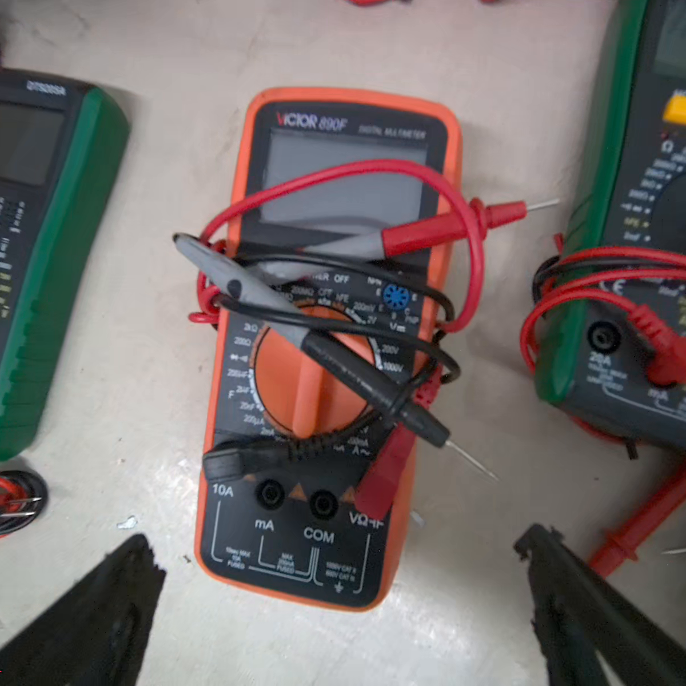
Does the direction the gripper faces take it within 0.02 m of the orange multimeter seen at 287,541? no
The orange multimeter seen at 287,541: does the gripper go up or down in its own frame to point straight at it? down
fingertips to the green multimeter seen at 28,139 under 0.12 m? no
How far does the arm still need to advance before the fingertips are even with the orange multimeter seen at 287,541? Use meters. roughly 0.030 m
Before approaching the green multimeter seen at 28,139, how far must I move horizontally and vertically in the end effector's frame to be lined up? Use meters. left by 0.148 m / up by 0.086 m
